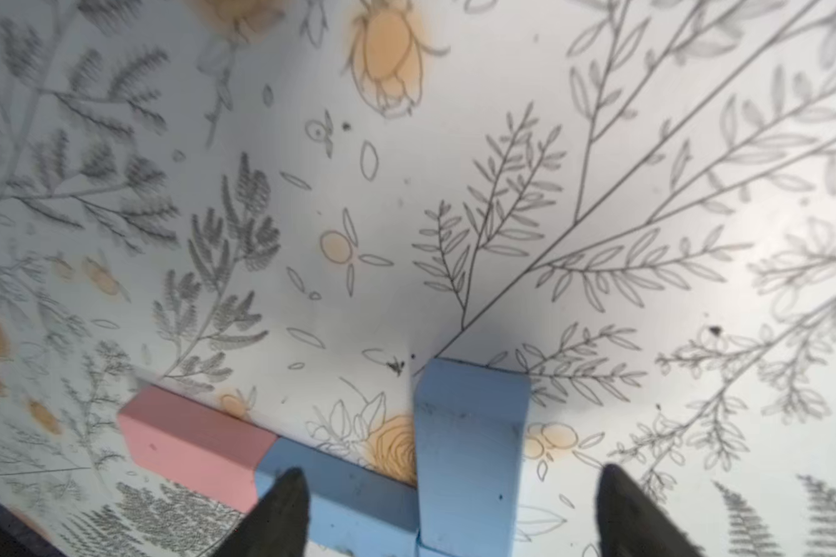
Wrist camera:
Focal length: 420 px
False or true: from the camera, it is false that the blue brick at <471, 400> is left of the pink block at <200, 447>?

true

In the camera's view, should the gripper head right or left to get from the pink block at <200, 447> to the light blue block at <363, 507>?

right

